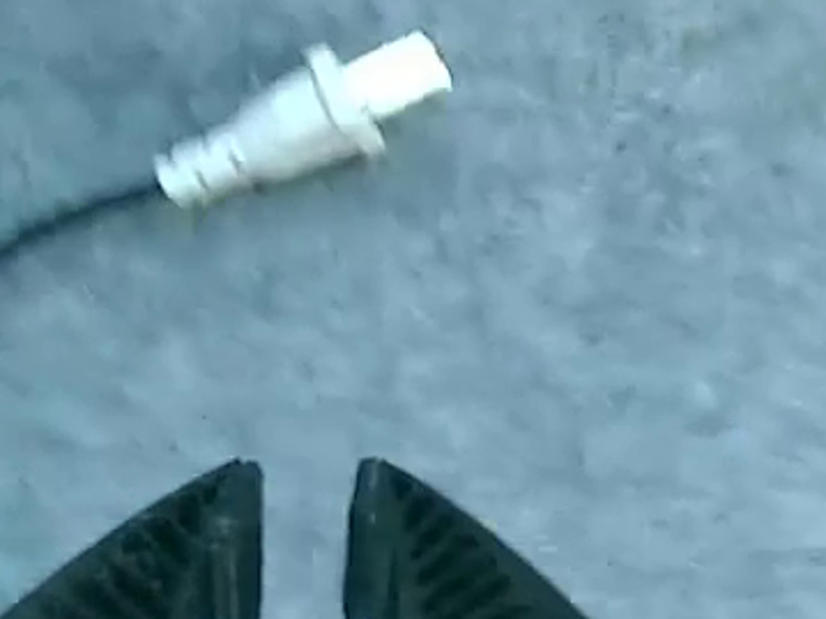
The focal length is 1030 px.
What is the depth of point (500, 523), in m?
0.211
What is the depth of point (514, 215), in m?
0.195
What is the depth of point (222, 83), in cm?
19.4
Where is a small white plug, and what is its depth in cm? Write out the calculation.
Pixel: (314, 120)
Edge pixels: (169, 150), (448, 71)
Span in the image = √((448 − 169)² + (150 − 71)²) = 290 px
True span ≈ 5.5 cm
Depth = focal length × true span ÷ span in the image = 1030 × 5.5 ÷ 290 = 19.5 cm
